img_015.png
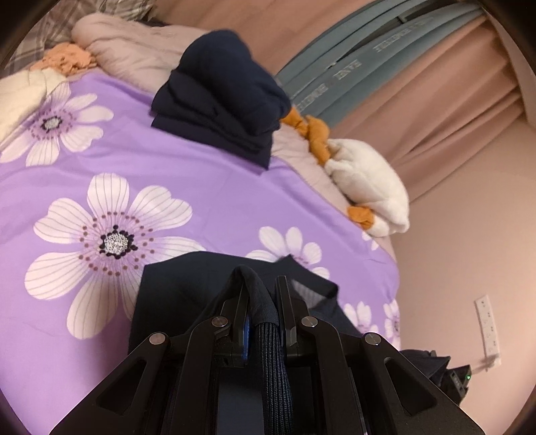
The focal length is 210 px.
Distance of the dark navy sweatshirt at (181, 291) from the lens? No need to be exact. About 23 cm from the camera.
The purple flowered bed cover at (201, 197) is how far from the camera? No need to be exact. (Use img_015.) Close to 34 cm.
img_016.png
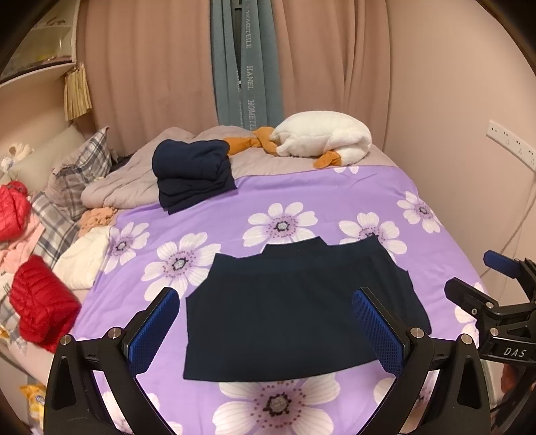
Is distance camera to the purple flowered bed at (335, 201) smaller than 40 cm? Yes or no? No
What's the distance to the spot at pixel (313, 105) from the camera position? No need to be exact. Somewhere near 119 cm.
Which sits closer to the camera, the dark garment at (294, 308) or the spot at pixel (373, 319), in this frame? It looks like the spot at pixel (373, 319) is nearer.
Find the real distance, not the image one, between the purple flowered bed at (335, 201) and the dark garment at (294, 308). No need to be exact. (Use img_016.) 45 cm or so.
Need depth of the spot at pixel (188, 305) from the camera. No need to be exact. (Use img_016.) The depth is 43 cm.
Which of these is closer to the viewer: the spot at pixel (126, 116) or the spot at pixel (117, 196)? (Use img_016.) The spot at pixel (117, 196).
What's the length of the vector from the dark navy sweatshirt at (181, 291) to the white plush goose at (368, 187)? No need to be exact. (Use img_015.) Estimated: 65 cm.
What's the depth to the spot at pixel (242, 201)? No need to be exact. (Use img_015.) Roughly 41 cm from the viewpoint.
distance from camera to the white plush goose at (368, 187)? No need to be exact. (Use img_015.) Roughly 63 cm.
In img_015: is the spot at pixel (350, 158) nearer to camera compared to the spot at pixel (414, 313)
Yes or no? Yes
